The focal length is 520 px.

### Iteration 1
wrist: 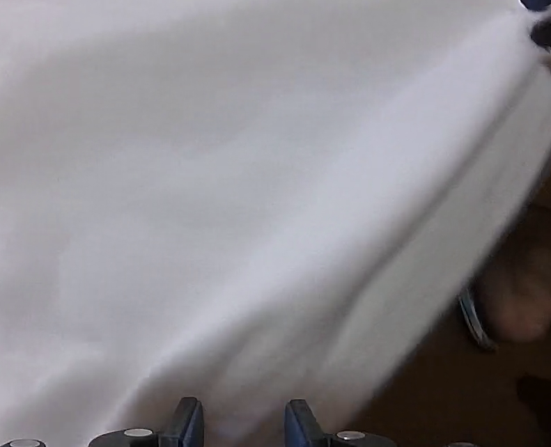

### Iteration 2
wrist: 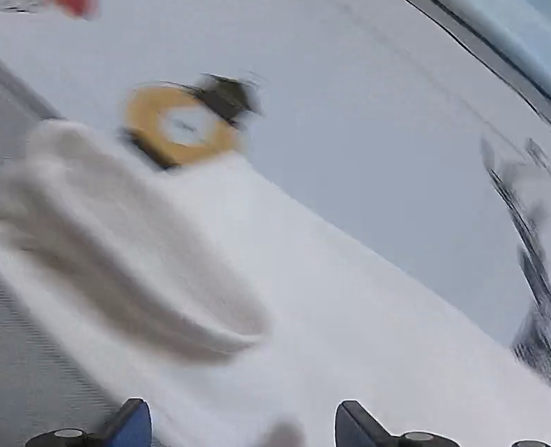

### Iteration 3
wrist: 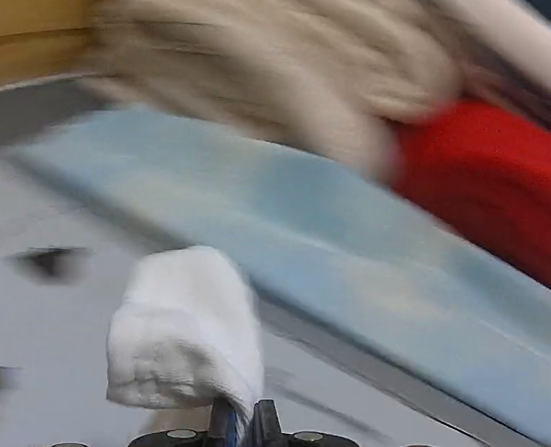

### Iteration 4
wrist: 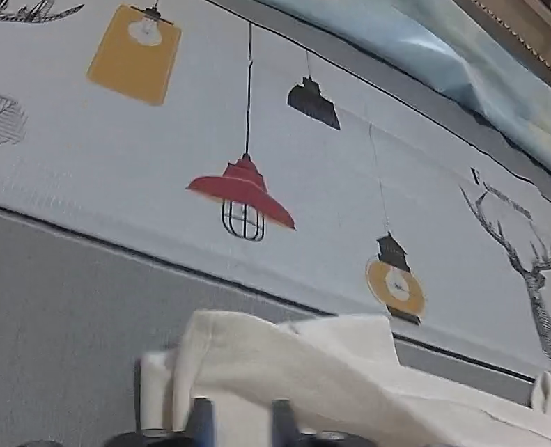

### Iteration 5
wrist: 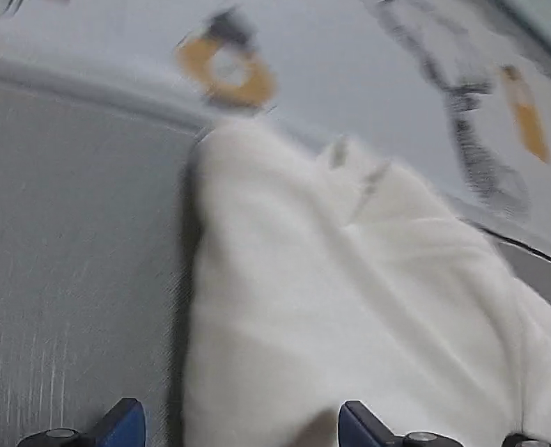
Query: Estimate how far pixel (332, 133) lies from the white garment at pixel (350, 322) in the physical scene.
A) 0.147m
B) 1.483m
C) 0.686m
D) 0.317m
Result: A
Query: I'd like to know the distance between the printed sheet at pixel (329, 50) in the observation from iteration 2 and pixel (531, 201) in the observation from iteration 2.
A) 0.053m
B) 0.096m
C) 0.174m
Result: C
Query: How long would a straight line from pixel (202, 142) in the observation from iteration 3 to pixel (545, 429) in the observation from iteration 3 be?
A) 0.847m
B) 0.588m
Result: B
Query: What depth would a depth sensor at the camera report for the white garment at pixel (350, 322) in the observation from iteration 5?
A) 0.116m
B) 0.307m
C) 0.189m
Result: C
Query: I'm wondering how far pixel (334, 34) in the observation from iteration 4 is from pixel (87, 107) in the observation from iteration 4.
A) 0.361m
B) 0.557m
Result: A
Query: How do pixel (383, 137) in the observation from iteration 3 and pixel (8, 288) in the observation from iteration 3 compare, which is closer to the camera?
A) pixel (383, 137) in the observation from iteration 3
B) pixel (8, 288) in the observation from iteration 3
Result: B
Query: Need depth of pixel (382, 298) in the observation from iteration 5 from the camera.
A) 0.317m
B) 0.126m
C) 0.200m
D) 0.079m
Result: C
